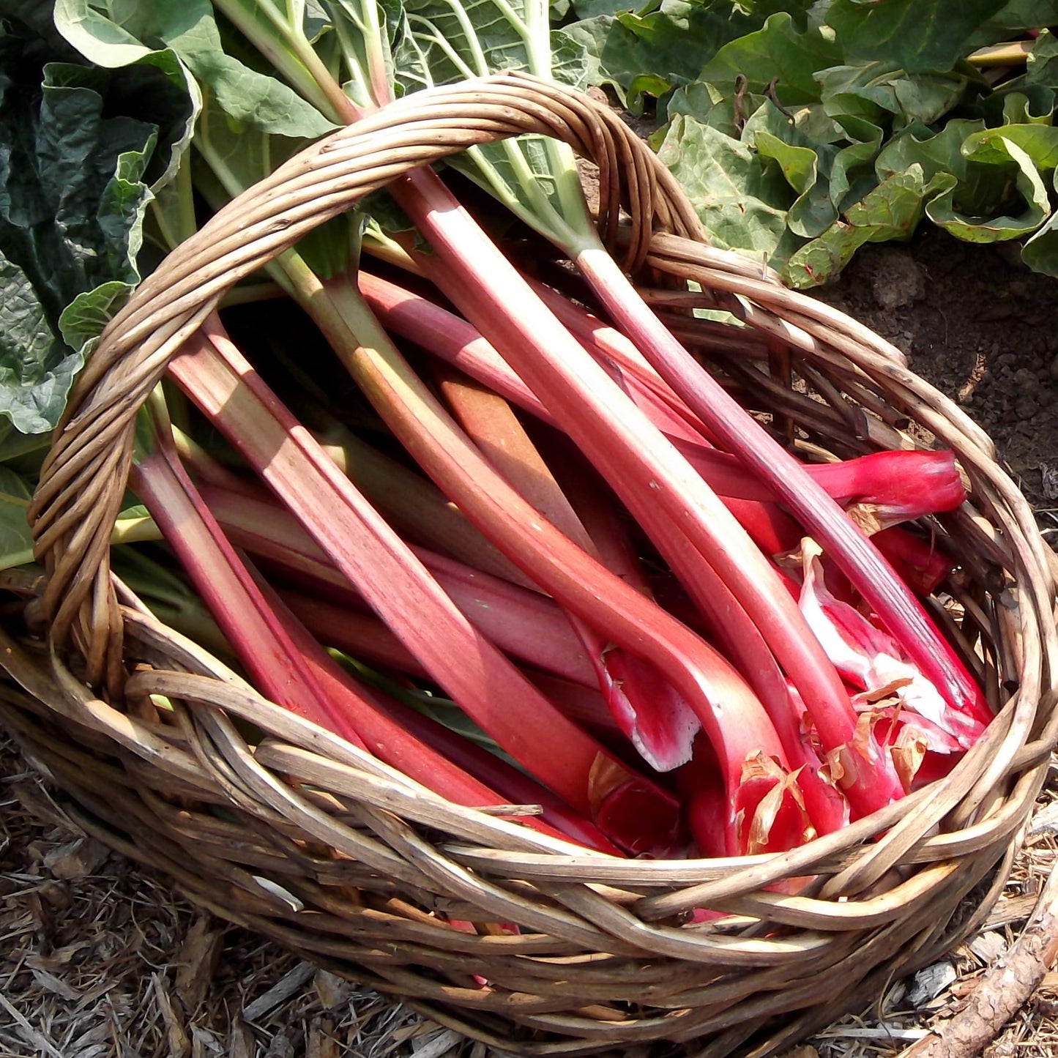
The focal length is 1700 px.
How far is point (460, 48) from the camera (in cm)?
92.9
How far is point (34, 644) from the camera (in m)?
0.78
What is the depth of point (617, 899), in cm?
67.7
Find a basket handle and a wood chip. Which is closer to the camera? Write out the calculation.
Basket handle: pixel (256, 242), depth ≈ 70.8 cm
Wood chip: pixel (197, 962), depth ≈ 82.1 cm
Comparison: 70.8 < 82.1
Closer to the camera: basket handle
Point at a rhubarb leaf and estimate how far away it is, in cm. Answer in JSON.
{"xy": [729, 187], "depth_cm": 107.9}
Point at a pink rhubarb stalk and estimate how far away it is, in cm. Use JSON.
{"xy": [415, 597], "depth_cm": 78.0}
